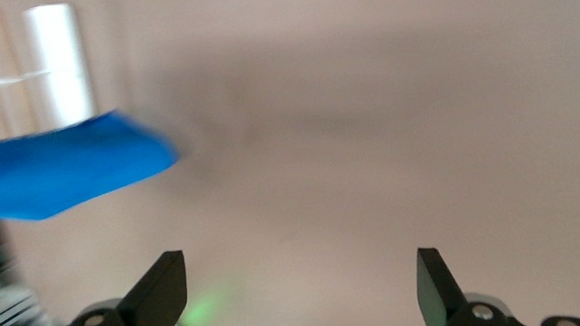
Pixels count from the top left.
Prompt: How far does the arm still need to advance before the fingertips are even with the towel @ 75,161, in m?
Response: 0.328 metres

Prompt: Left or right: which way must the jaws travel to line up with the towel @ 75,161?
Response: left

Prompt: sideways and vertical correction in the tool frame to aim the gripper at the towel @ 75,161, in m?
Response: 0.304 metres left; 0.039 metres down

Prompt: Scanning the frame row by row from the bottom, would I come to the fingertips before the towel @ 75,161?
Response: yes

